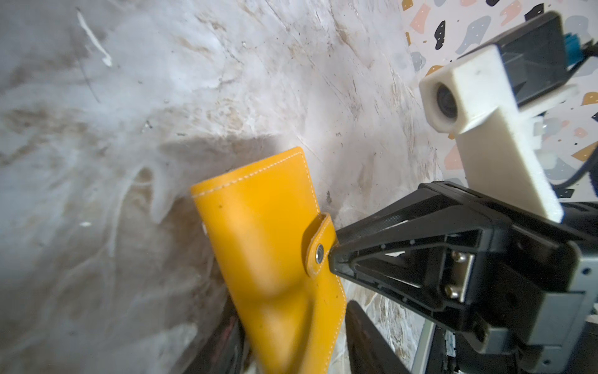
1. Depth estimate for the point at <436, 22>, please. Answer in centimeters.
42.3 centimeters.
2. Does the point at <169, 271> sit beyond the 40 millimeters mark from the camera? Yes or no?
Yes.
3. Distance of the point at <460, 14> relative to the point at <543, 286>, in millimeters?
518 millimeters.
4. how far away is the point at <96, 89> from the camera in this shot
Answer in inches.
3.1 inches.
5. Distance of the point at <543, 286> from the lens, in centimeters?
8.9 centimeters.
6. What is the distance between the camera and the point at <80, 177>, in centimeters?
7.2 centimeters.
